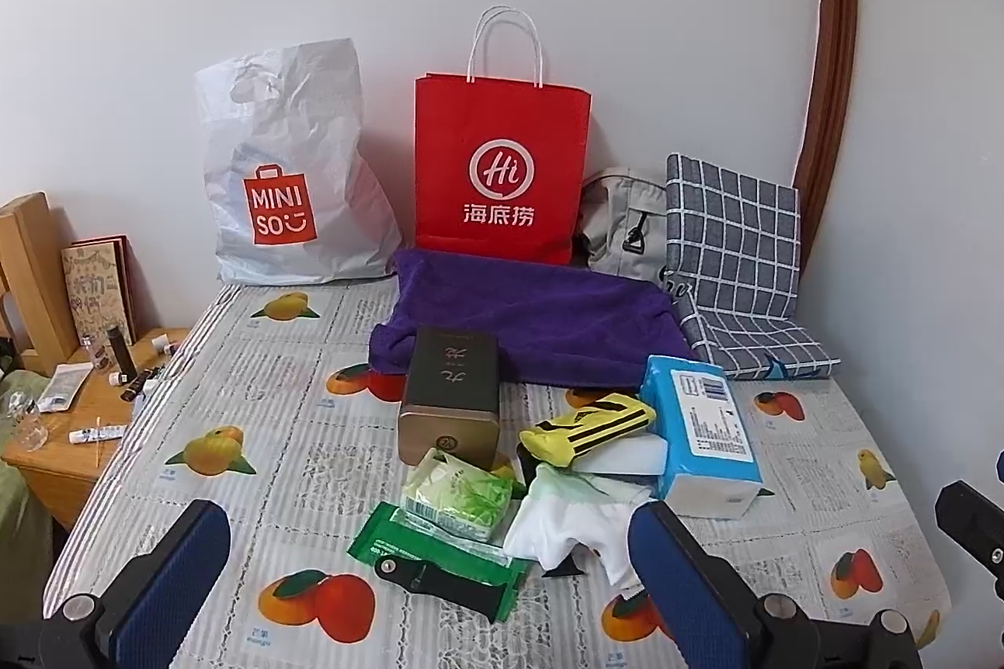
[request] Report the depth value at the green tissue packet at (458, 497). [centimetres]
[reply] 34.4 centimetres
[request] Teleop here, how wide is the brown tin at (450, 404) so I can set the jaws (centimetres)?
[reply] 7.7 centimetres
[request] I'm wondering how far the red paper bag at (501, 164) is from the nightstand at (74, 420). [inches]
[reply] 30.7 inches
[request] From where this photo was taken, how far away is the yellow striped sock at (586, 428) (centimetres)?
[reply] 35.1 centimetres
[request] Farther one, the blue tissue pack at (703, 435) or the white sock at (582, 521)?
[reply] The blue tissue pack
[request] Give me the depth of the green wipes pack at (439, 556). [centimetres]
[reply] 33.0 centimetres
